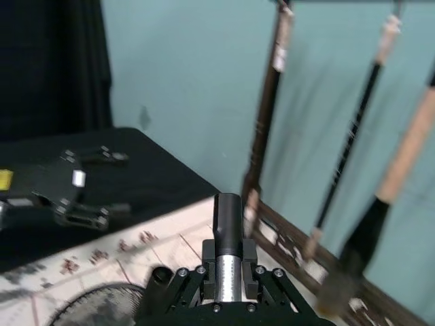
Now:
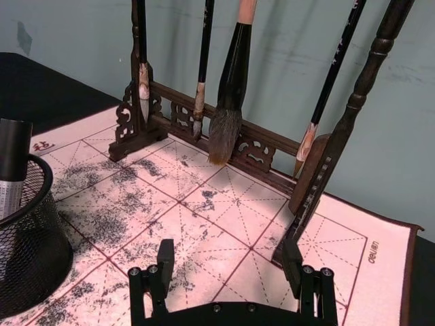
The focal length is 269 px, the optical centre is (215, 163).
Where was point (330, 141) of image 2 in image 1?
out of view
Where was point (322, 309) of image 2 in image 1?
on the gripper
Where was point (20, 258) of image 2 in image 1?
out of view
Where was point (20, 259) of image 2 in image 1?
out of view
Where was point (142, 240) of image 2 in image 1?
out of view
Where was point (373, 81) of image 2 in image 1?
out of view
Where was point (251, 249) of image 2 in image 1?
out of view
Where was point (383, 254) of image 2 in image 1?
out of view
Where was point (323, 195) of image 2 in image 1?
out of view
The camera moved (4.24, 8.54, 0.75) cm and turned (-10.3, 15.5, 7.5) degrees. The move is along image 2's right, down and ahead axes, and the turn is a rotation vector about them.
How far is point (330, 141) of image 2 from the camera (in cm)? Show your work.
Match in image 1: out of view, so can't triangulate
Depth ≈ 21.8 cm
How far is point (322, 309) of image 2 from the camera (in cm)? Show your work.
Match in image 1: it moves with the camera, so can't triangulate
Depth ≈ 11.6 cm
